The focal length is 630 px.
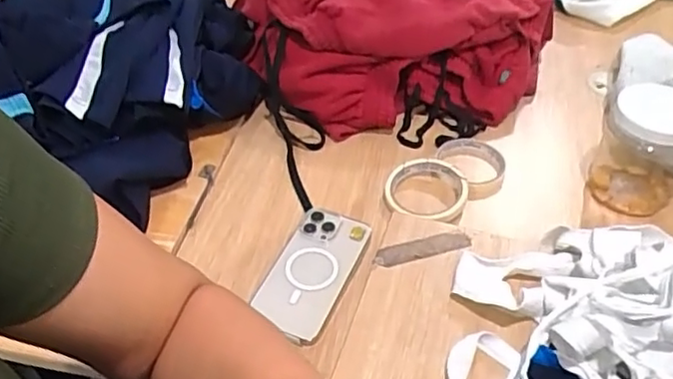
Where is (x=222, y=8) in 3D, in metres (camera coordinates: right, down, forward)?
(-0.158, -0.251, 0.874)

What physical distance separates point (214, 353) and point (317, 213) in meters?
0.387

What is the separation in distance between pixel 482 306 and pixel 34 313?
0.398 metres

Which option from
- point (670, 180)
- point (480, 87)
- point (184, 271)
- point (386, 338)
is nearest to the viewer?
point (184, 271)

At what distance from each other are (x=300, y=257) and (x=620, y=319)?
1.041 ft

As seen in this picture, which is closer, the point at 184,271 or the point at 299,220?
the point at 184,271

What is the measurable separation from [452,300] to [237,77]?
1.241 ft

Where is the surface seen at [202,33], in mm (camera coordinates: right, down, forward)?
(-172, -200, 806)

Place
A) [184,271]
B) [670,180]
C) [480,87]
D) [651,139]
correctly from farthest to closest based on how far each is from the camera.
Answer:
[480,87] → [670,180] → [651,139] → [184,271]

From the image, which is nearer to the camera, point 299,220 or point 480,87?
point 299,220

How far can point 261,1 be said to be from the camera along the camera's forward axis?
2.997 ft

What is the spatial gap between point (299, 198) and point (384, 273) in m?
0.167

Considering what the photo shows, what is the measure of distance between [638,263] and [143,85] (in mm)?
536

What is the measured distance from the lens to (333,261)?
66.0cm

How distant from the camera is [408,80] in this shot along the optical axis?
83.4cm

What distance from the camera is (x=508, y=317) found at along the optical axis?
57.7 centimetres

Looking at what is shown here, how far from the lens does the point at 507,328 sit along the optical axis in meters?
0.575

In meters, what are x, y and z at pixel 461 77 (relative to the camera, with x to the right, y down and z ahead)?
(0.165, -0.148, 0.831)

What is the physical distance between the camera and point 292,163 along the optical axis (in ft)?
2.591

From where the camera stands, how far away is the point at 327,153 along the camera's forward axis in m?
0.812

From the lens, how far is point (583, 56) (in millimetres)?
972

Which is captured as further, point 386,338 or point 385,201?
point 385,201

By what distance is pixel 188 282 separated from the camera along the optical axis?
0.386 meters
